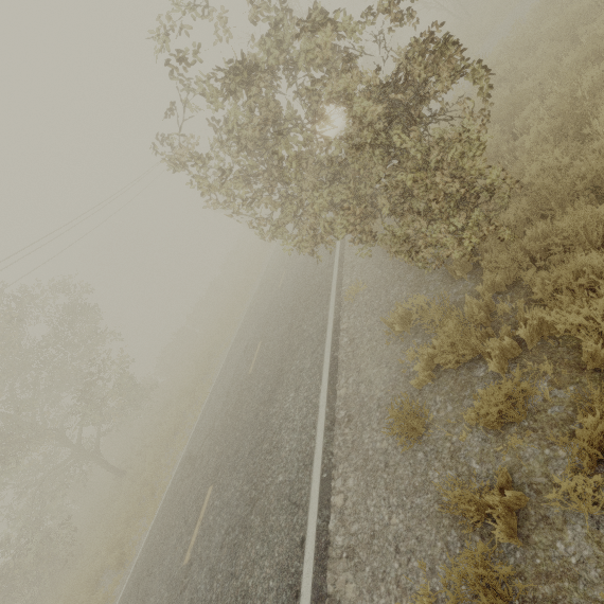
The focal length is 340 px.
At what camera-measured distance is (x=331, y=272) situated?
1086 centimetres

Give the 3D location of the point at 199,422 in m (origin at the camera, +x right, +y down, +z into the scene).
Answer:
(-3.65, 4.29, 12.21)

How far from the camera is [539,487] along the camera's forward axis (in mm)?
3113

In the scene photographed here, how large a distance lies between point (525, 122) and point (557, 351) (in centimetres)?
558

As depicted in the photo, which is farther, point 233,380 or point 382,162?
point 233,380

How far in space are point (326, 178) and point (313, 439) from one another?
5.54 meters

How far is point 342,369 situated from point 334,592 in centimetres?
360

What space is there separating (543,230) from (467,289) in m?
1.32

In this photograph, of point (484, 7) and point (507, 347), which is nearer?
point (507, 347)

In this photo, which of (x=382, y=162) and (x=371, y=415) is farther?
(x=371, y=415)

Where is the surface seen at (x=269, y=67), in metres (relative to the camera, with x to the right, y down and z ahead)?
(-0.51, -3.68, 5.25)

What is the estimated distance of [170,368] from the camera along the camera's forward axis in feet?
90.3

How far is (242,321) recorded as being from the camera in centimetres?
1718

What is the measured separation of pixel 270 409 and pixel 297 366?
1.19 metres

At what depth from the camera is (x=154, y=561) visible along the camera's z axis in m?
8.03

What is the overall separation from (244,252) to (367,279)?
104 ft

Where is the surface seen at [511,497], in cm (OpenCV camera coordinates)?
(184, 172, 300)

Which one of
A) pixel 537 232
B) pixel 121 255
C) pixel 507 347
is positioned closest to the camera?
pixel 507 347

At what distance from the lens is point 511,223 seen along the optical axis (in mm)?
5202

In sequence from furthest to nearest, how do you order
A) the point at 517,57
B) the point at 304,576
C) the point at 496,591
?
the point at 517,57, the point at 304,576, the point at 496,591

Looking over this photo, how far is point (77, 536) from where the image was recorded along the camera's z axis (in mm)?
15892

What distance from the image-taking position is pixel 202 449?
32.7ft
